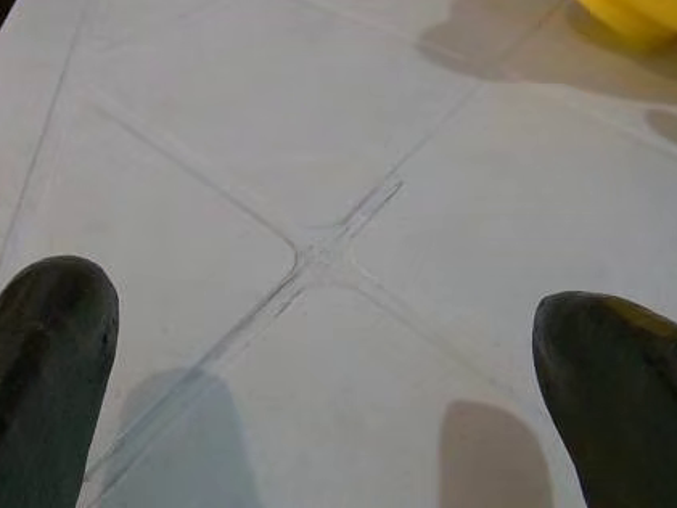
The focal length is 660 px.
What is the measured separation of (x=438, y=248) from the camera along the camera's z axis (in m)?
0.149

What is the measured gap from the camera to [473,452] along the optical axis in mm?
114

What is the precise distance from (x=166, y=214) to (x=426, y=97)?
0.301 ft

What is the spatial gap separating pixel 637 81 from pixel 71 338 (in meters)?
0.201

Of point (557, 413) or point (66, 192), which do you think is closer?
point (557, 413)

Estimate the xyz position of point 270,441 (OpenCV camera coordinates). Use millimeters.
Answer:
(-12, 33, 113)

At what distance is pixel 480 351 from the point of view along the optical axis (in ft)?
0.420

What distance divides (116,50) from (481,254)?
133mm

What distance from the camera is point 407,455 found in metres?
0.113

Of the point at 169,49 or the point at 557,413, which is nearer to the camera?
the point at 557,413

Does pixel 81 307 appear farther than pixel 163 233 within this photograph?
No

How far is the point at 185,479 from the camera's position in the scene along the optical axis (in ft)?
0.347

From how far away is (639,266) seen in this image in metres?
0.151

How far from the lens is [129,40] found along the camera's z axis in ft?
0.685

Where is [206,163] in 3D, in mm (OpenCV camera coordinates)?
(-34, -23, 164)

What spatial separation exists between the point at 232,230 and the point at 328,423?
5.2 centimetres

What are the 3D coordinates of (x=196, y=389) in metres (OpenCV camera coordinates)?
(-0.026, 0.025, 0.118)

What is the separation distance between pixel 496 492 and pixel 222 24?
179mm

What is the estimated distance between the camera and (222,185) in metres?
0.158

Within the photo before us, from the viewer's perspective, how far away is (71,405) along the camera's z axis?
7.8 cm

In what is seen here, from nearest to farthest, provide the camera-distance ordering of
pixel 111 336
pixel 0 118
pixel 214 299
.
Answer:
pixel 111 336 < pixel 214 299 < pixel 0 118

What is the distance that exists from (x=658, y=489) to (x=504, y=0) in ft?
0.739

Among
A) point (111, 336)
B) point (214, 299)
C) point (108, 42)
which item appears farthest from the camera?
point (108, 42)
